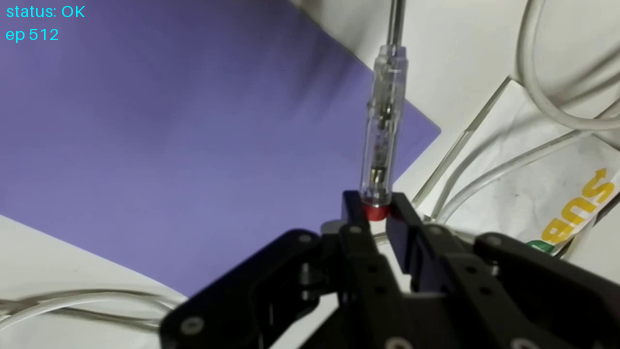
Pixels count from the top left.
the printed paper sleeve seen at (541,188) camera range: 11.8 inches.
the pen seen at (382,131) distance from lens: 6.2 inches.
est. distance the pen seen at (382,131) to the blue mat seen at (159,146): 7.1 inches.
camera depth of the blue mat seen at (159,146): 10.4 inches.
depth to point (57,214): 11.0 inches.
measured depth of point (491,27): 9.8 inches.
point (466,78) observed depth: 10.4 inches.
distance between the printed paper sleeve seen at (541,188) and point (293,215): 8.3 inches.
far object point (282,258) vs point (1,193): Point (1,193).
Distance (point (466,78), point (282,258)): 8.7 inches.
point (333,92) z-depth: 10.2 inches.
